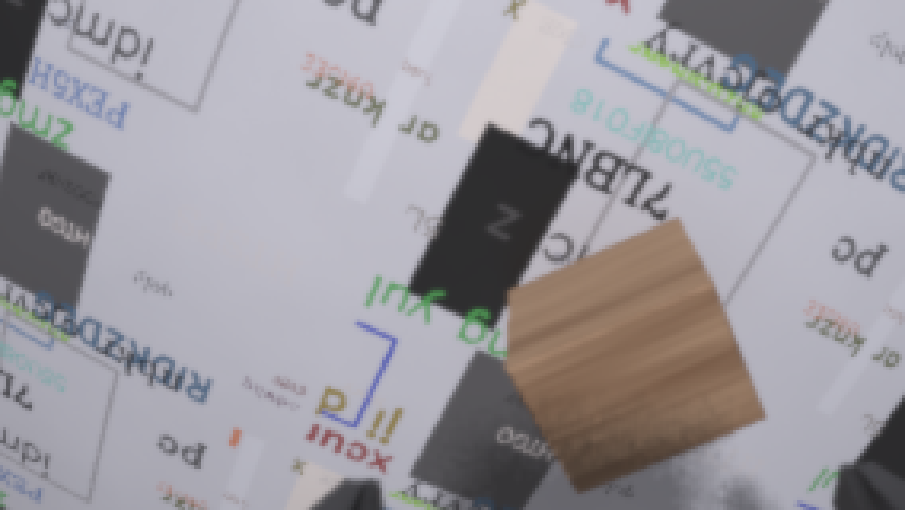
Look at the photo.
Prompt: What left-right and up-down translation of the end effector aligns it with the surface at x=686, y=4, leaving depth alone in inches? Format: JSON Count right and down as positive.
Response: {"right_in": 1.1, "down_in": -2.5}

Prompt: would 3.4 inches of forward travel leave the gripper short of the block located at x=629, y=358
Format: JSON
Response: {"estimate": false}

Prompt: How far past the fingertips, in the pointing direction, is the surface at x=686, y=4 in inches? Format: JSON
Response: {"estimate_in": 4.4}

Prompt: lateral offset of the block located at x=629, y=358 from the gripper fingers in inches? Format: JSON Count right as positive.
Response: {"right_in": 0.4}

